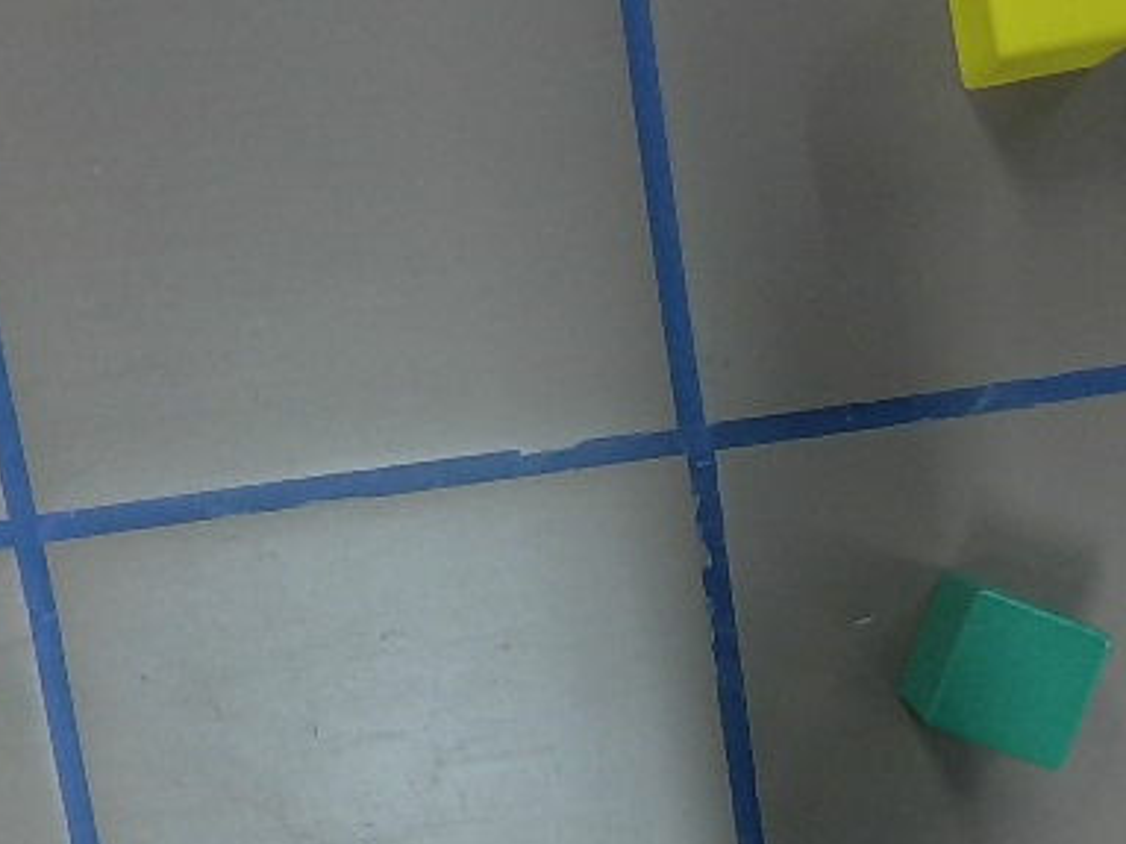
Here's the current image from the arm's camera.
breadth of the green cube seen at (1001, 671) = 6 cm
the green cube seen at (1001, 671) distance from viewpoint = 44 cm
